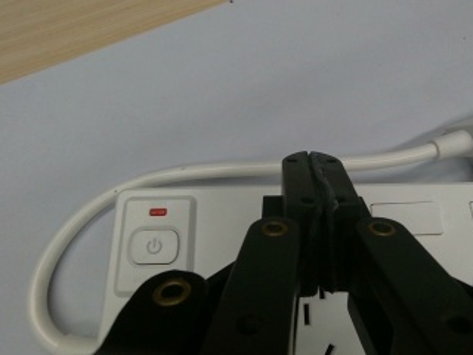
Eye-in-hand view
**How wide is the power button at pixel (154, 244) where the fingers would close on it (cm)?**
1.2 cm

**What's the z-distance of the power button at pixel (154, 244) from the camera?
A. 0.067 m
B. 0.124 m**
B

